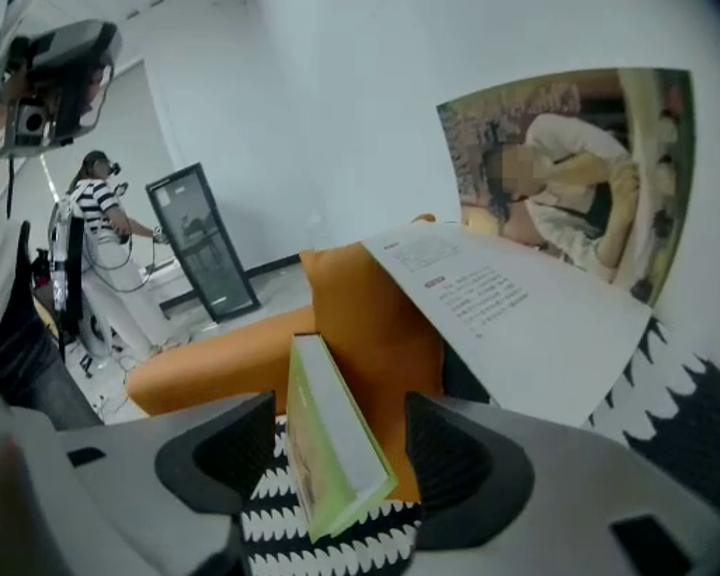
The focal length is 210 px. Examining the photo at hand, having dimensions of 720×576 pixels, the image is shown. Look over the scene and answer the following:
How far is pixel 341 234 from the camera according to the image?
115.8 cm

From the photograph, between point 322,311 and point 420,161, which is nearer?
point 322,311

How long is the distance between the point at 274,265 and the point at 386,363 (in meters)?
2.002

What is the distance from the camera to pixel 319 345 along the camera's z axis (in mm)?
207

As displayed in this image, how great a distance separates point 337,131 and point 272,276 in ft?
5.142

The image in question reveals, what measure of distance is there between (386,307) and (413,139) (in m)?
0.275

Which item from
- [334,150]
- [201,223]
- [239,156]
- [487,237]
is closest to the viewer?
[487,237]

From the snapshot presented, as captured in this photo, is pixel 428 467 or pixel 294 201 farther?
pixel 294 201

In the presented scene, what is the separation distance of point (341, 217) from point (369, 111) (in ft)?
2.161

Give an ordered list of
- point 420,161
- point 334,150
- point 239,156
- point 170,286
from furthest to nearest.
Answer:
point 170,286
point 239,156
point 334,150
point 420,161

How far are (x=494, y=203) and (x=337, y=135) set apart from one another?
2.039 feet

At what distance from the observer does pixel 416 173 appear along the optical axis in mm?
331

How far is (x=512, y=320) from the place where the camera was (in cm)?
11.1

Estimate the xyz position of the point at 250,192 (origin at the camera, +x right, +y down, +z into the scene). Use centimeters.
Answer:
(-94.0, -85.2, 162.1)

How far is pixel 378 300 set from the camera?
22.2 centimetres

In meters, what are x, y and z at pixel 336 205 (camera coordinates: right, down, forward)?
(-0.114, -0.419, 1.026)

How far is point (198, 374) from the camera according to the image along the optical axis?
26.6 cm

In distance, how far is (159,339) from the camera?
1.453 meters

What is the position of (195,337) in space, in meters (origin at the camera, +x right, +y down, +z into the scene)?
(-1.335, 0.400, 1.401)

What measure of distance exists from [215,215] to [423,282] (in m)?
1.433

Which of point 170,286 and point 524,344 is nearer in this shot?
point 524,344

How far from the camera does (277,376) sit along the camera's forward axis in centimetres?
29.3

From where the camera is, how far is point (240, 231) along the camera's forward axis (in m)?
1.731
